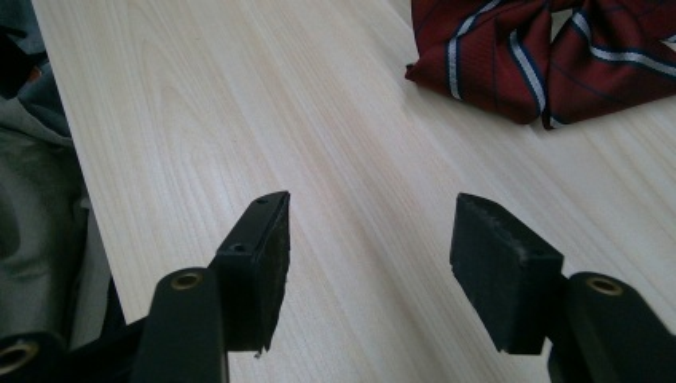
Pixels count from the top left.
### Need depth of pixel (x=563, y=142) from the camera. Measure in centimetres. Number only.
16.9

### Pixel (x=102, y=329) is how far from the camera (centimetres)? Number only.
26.3

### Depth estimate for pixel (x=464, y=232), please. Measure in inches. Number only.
4.0

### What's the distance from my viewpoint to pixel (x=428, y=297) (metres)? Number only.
0.160

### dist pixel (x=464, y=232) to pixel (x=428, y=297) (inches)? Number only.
2.8

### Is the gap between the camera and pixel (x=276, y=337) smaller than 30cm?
yep

